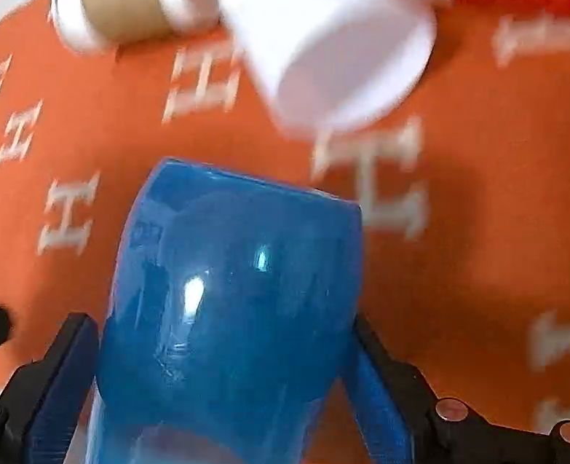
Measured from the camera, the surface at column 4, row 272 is 25.3 cm away.
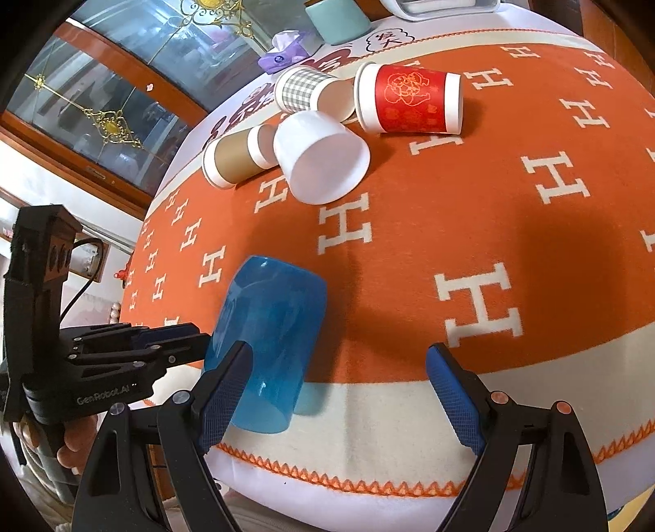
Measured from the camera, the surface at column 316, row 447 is 14.7 cm away.
